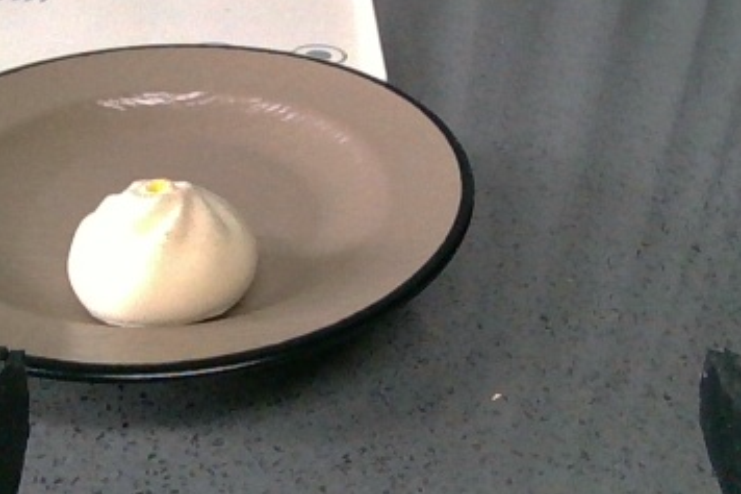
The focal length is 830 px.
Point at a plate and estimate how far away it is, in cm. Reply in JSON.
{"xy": [321, 146], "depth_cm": 35.6}
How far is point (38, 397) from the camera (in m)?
0.269
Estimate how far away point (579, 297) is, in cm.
32.0
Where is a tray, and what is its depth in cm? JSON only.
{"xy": [134, 11], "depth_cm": 60.8}
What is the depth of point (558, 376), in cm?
28.1
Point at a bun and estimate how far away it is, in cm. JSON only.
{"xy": [163, 255], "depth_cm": 23.7}
